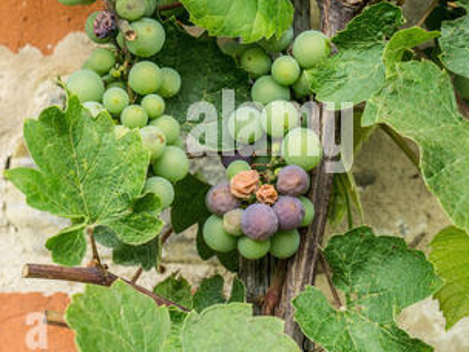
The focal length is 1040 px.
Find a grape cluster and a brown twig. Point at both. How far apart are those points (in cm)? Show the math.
Grape cluster: pixel (127, 53), depth: about 43.1 cm
Brown twig: pixel (88, 278), depth: about 39.9 cm
Difference in the image plane: about 9.0 cm
Depth difference = 43.1 - 39.9 = 3.2 cm
Straight-line distance = sqrt(difference in the image plane^2 + depth difference^2) = sqrt(9.0^2 + 3.2^2) = 9.6 cm
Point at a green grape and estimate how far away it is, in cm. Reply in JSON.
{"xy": [301, 148], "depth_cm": 40.9}
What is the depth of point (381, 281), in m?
0.42
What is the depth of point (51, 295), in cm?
51.5
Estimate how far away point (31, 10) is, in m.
0.51
